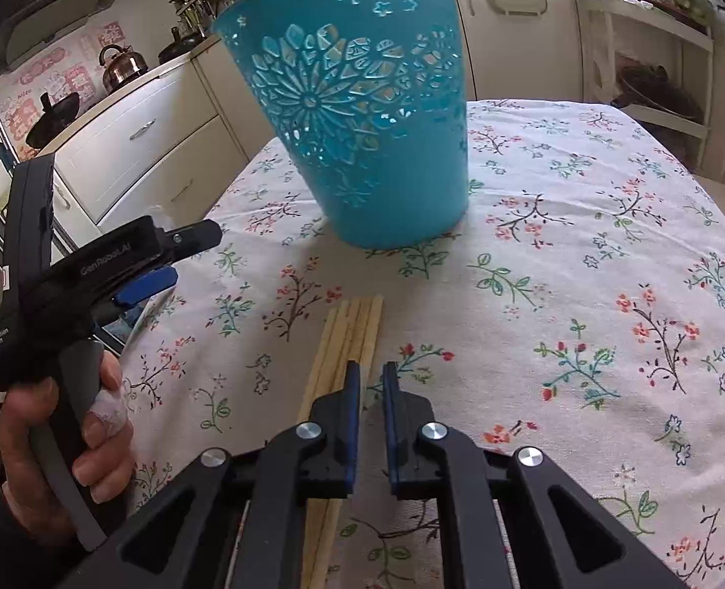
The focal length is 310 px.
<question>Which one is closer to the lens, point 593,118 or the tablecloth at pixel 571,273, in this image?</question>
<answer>tablecloth at pixel 571,273</answer>
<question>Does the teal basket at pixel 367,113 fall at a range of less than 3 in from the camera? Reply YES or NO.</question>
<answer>NO</answer>
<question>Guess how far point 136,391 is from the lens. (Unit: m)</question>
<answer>0.168</answer>
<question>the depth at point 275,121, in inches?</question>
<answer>5.4</answer>
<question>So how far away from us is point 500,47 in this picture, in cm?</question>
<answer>63.3</answer>
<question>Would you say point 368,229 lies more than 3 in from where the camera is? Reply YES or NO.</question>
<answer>YES</answer>
